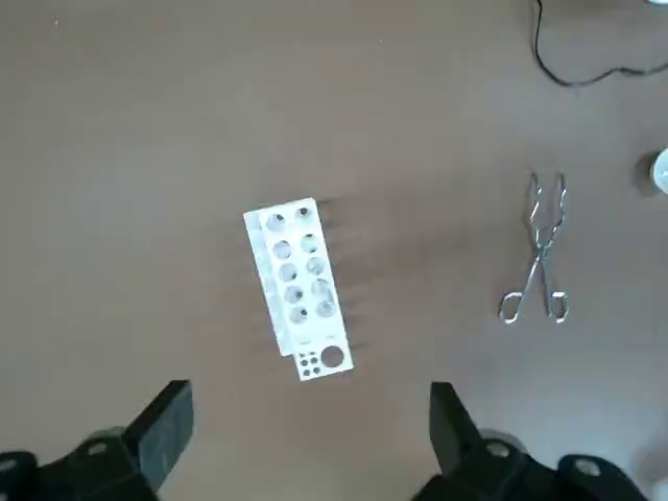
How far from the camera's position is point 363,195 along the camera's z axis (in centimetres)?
58.1

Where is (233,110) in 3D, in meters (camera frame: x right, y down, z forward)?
(-0.139, -0.198, 0.547)

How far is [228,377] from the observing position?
611 millimetres

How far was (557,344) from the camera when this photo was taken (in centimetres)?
64.6

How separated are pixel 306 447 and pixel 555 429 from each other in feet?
1.366

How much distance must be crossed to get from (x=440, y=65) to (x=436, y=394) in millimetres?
535

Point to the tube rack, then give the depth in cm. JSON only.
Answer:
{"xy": [296, 288], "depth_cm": 49.7}

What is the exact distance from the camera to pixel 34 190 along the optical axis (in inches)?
21.46

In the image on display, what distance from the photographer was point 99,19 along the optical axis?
516mm

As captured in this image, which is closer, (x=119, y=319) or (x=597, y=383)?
(x=119, y=319)

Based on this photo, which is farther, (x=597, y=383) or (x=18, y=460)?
(x=597, y=383)

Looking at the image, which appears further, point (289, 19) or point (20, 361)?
point (20, 361)

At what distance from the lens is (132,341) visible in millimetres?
590

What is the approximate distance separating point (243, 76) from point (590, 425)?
775 millimetres

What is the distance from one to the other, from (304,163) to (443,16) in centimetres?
27.5

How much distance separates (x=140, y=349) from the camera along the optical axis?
1.946 feet

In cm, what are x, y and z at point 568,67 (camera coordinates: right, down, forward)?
(33.2, -27.0, 57.2)

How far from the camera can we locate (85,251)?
564 millimetres
